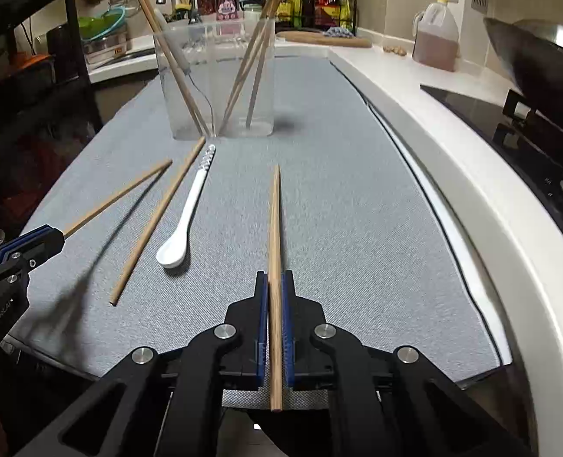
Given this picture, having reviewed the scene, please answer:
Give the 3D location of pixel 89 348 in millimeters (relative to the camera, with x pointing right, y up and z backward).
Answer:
(-136, -88, -140)

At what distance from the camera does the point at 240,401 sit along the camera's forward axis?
130 millimetres

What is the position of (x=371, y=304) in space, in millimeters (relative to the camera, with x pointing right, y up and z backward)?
(63, -53, -175)

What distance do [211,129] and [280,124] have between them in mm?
99

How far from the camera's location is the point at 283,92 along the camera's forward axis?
1.497 feet

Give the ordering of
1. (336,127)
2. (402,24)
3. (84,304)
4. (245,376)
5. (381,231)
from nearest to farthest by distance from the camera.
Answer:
(245,376) → (84,304) → (381,231) → (336,127) → (402,24)

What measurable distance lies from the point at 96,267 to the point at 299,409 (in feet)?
0.635

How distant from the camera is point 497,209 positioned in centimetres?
16.1

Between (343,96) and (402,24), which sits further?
(402,24)

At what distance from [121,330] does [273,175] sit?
8.07 inches

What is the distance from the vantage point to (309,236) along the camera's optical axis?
8.63 inches

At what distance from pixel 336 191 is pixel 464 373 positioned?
20.1 cm

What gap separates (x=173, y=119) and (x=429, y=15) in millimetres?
811

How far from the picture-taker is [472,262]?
19.1 centimetres

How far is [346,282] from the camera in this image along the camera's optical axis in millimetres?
189

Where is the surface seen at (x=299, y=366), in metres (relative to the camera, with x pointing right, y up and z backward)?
(0.005, -0.039, -0.067)

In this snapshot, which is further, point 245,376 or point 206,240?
point 206,240

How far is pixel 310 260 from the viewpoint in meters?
0.203

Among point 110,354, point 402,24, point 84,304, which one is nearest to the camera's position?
point 110,354

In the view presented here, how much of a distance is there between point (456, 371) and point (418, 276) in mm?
83

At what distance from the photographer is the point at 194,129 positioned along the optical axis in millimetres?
329

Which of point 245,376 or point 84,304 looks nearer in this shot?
point 245,376

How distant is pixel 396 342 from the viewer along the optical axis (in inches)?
6.07
